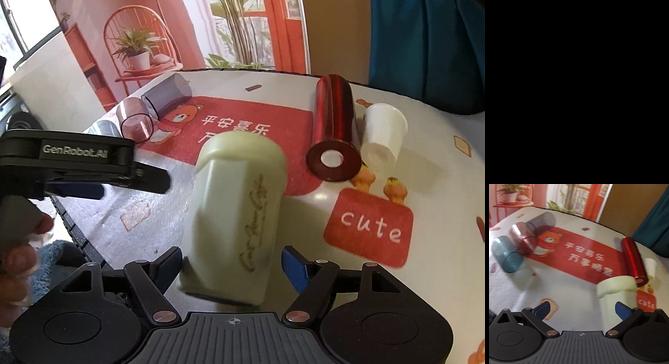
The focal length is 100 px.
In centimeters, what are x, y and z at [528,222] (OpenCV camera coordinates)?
(-15.5, -15.5, 25.7)

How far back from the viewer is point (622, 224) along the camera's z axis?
0.491 m

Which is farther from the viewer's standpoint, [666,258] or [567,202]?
[567,202]

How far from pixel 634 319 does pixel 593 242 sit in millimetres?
314

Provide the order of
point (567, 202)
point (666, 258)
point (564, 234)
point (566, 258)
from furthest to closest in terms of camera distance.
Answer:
1. point (567, 202)
2. point (666, 258)
3. point (564, 234)
4. point (566, 258)

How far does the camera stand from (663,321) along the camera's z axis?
0.202 feet

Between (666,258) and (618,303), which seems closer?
(618,303)

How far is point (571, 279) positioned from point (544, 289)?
7.1 centimetres

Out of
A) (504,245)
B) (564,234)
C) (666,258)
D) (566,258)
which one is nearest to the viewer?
(504,245)

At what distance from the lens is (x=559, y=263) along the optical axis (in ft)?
0.880

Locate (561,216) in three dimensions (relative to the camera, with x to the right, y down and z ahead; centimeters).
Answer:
(-8.4, -26.3, 41.4)

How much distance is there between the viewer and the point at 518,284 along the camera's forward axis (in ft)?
0.696

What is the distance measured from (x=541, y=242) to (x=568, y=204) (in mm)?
445

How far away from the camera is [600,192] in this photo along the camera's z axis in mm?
462

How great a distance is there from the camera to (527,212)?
401 mm

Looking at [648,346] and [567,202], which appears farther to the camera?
[567,202]

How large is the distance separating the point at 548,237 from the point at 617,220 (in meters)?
0.415

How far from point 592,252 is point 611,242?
0.115 metres

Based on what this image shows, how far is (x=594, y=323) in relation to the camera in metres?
0.200

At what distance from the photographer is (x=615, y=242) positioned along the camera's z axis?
1.244 feet

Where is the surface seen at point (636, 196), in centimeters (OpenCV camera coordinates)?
(27.0, -38.3, 33.5)

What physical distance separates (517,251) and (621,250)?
1.119ft

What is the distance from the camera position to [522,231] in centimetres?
23.0
